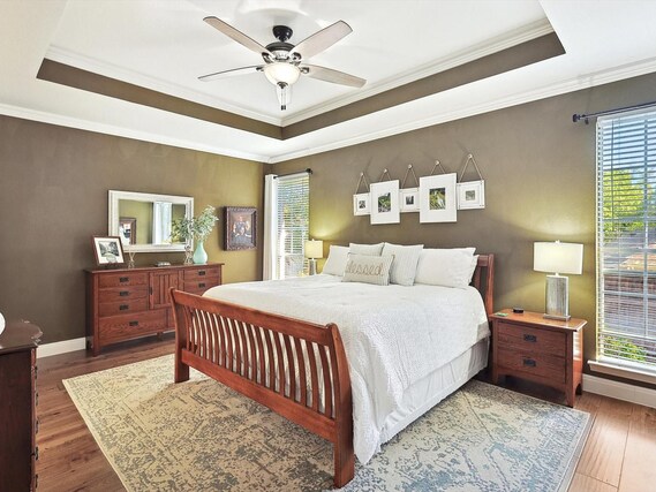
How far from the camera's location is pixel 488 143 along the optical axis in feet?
12.0

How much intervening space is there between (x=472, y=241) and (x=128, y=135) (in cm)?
423

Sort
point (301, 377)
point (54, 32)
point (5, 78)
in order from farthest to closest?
point (5, 78), point (54, 32), point (301, 377)

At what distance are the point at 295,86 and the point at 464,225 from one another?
91.2 inches

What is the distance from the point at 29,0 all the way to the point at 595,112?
4.06 meters

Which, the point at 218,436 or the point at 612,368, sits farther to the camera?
the point at 612,368

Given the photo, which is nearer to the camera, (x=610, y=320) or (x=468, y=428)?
(x=468, y=428)

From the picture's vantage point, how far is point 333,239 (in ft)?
16.7

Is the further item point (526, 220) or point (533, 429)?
point (526, 220)

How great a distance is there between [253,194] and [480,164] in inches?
137

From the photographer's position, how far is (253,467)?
6.61 ft

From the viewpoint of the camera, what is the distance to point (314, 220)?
17.7 feet

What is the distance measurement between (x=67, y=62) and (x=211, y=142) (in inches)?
79.0

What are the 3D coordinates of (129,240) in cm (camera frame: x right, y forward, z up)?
(-248, 447, 7)

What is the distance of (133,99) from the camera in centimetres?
356

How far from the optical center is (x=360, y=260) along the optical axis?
371 cm

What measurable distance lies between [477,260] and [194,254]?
3.55 m

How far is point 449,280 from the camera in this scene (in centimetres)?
336

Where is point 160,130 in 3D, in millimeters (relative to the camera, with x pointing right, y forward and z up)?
(-2092, 4477, 1441)

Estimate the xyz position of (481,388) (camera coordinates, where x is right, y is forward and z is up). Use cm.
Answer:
(128, 304, -120)

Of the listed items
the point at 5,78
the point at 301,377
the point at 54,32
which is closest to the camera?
the point at 301,377

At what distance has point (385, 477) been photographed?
1936 mm

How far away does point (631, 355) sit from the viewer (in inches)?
114
